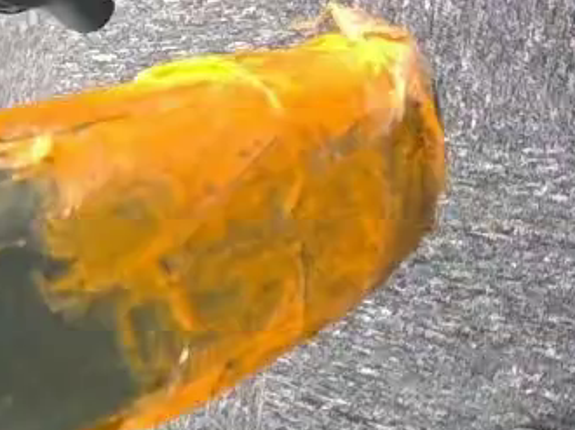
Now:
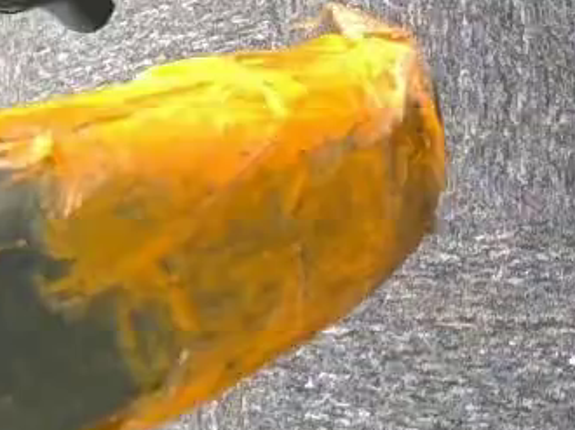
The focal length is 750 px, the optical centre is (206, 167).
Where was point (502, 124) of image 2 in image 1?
[570, 33]
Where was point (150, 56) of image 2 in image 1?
out of view
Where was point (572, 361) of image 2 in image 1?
out of view
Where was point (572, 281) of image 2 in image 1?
out of view
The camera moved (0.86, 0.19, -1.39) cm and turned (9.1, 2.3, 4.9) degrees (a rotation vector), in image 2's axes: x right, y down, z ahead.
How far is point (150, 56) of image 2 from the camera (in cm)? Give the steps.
In image 1: out of view, so can't triangulate
Depth ≈ 85.8 cm
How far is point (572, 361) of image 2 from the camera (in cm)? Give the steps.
In image 1: out of view, so can't triangulate
Depth ≈ 50.3 cm
